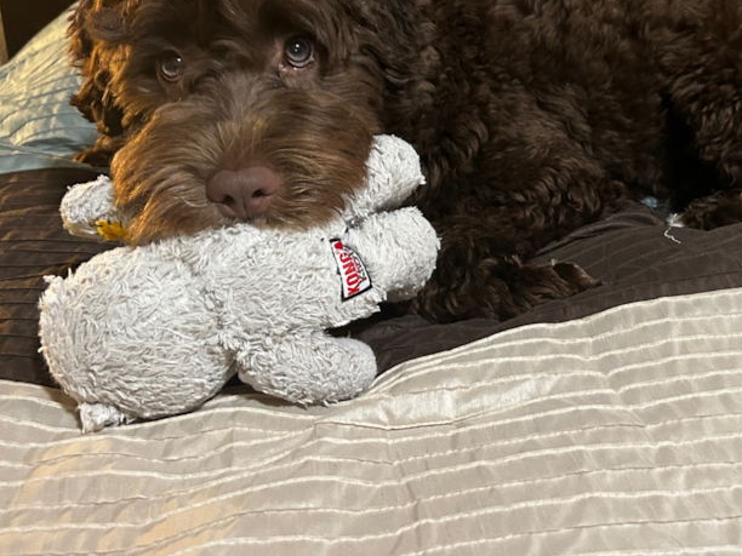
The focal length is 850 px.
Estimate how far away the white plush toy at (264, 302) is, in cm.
45.1
